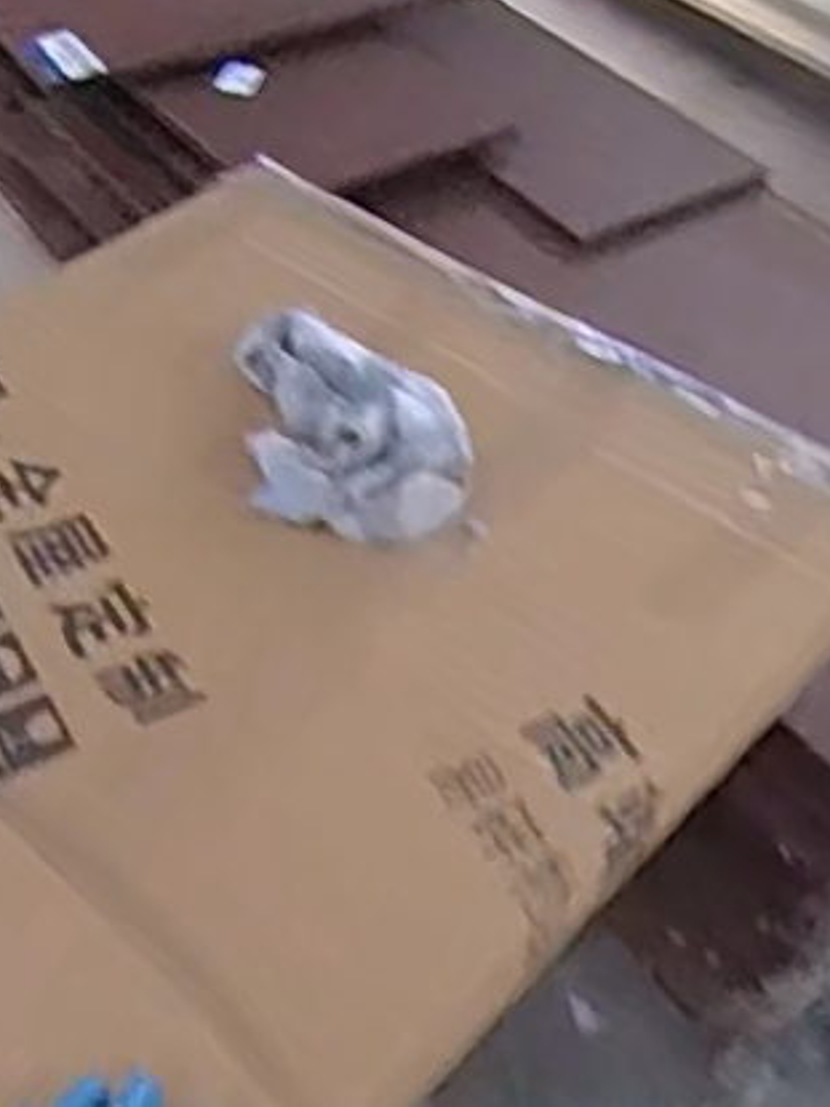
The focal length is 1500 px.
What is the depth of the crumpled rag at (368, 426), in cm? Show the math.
Edge pixels: (244, 439), (471, 439)
True size ≈ 13.5 cm
Size in pixels = 471 - 244 = 227 px
Distance = focal length · true size / size in pixels = 1500 · 13.5 / 227 = 89.2 cm
